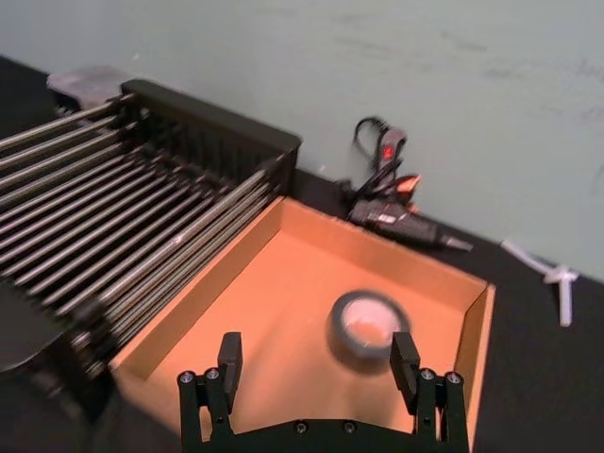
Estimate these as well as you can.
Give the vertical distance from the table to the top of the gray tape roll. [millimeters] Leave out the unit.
30

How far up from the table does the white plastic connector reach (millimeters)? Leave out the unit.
22

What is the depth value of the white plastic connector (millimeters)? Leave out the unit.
348

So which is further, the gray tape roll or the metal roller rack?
metal roller rack

